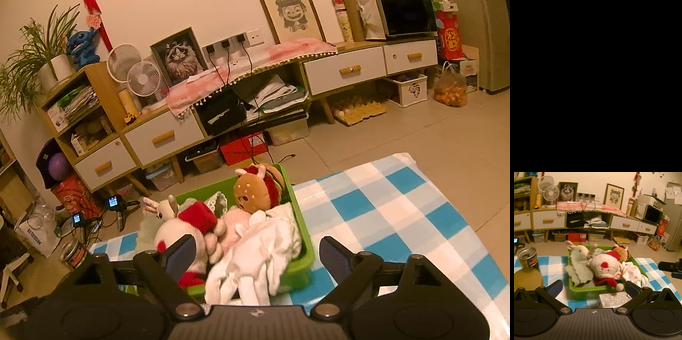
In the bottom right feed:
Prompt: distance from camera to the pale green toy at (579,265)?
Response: Maybe 10.8 in.

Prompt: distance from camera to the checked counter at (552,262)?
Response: Maybe 13.9 in.

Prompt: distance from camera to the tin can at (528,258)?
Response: Maybe 6.8 in.

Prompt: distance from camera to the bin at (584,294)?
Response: Maybe 9.1 in.

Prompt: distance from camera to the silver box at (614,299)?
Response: Maybe 8.0 in.

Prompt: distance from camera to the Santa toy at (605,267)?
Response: Maybe 9.4 in.

